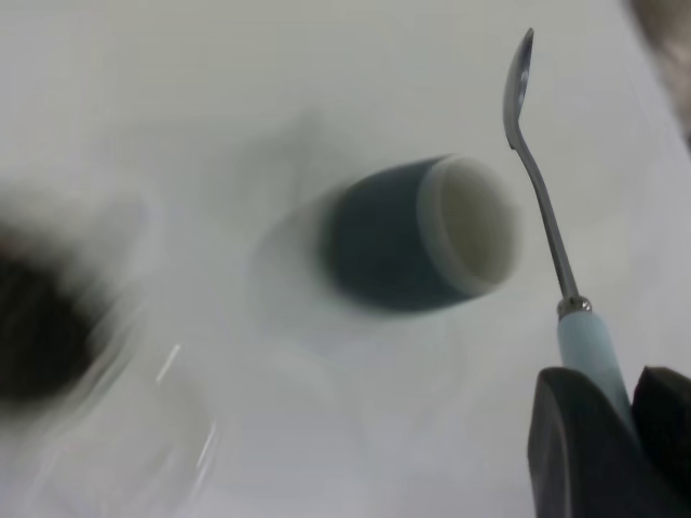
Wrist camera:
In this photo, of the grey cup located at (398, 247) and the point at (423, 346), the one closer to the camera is the grey cup located at (398, 247).
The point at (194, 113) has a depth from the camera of 374 mm.
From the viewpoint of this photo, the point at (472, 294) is 354 mm away.
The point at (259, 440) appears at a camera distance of 360 mm.
